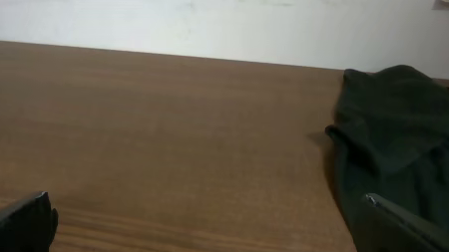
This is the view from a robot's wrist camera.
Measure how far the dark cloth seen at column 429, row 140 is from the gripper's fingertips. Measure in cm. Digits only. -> 41.7
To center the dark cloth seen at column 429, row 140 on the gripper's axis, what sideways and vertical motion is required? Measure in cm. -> right: 28.0 / down: 15.2
